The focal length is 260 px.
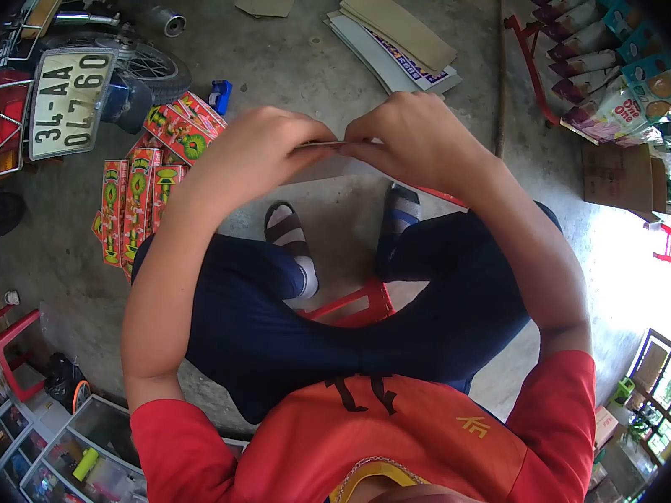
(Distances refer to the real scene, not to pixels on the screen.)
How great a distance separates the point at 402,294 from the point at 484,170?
0.589m

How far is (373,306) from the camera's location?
609 mm

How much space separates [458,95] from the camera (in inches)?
24.61

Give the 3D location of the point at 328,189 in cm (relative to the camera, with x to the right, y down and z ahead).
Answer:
(-1.8, -16.6, 67.9)

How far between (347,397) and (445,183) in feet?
0.877

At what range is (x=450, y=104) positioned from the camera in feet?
2.082

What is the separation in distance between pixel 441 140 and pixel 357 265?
573 mm

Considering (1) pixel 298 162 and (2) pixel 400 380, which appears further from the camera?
(2) pixel 400 380

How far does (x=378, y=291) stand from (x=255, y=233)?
36.7 cm

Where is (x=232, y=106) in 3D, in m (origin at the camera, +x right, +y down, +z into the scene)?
(-0.291, -0.414, 0.607)

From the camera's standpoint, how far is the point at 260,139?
0.592 ft

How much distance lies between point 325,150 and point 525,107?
86.6cm

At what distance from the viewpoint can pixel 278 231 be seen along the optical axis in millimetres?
680

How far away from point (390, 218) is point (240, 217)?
41.1 cm

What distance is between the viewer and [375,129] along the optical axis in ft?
0.632

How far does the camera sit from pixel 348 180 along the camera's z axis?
0.669m

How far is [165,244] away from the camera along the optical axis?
7.29 inches

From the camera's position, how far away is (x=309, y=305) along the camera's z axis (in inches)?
29.31

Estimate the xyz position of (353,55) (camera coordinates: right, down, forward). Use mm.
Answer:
(56, -561, 584)
